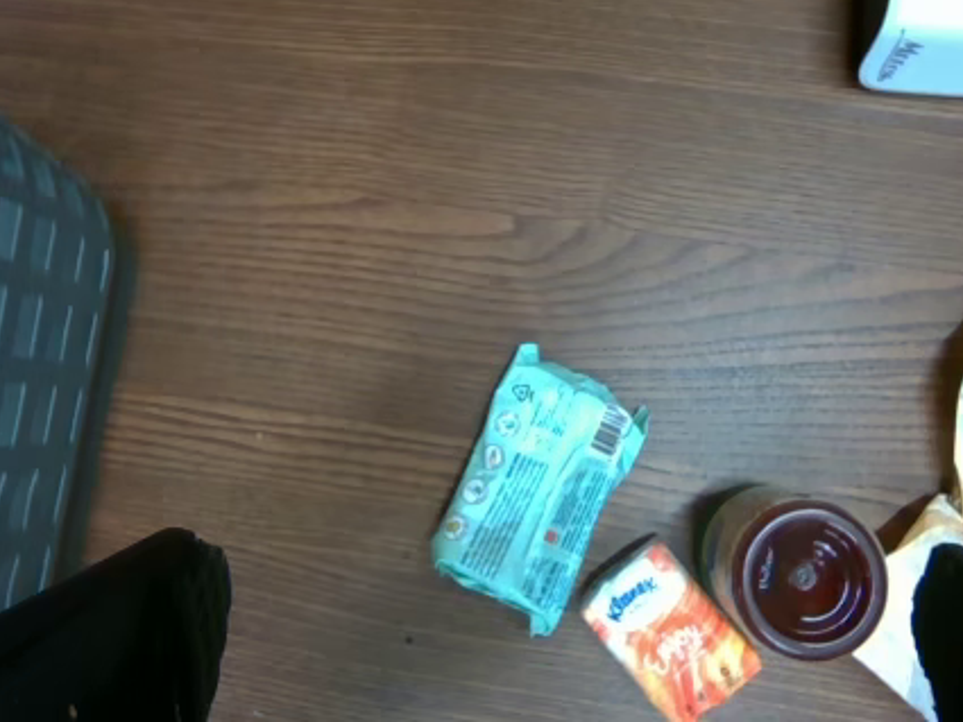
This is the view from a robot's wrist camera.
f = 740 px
[INFO] the teal packet at pixel (558, 442) span (cm): 11.3
[INFO] the teal packet at pixel (558, 442) - width (cm): 6.8
[INFO] the teal packet at pixel (558, 442) depth (cm): 36.7
